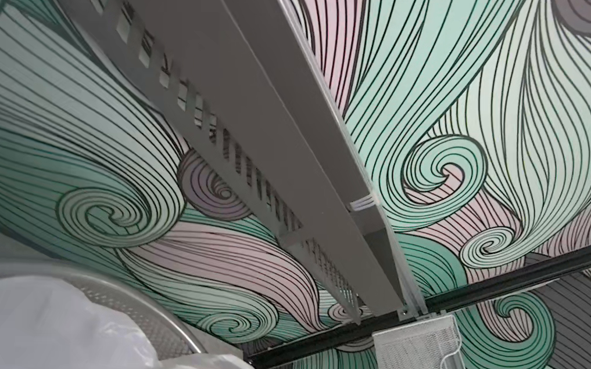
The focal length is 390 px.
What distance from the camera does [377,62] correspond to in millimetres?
399

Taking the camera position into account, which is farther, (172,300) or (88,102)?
(172,300)

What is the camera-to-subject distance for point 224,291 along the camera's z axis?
0.664 meters

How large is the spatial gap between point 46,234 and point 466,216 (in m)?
0.573

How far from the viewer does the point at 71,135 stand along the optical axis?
437mm

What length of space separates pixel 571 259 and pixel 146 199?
28.75 inches

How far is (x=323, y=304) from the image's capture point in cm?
73.9

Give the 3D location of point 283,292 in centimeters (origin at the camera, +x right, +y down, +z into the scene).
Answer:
(-2.0, 18.5, 69.0)

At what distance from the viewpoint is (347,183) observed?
0.450 metres

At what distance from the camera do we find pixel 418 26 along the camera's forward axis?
378 millimetres

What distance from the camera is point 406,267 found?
630mm

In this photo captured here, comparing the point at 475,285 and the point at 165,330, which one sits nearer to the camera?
the point at 165,330

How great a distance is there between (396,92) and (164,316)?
0.311 meters

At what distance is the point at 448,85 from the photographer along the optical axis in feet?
1.379

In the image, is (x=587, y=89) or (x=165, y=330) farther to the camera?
(x=587, y=89)

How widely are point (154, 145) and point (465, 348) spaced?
629 mm

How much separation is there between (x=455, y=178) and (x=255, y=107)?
37.8 centimetres

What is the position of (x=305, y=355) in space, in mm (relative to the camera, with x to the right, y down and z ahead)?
(24, 352, 809)

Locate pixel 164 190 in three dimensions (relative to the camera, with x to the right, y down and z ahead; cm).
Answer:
(-15.4, 1.2, 49.8)

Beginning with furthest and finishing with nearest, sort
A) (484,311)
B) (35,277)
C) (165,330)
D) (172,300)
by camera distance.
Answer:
(484,311), (172,300), (165,330), (35,277)

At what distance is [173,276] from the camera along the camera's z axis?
62.1cm

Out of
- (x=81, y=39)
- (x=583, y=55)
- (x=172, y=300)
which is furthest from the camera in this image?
(x=172, y=300)

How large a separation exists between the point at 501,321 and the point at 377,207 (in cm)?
41.9
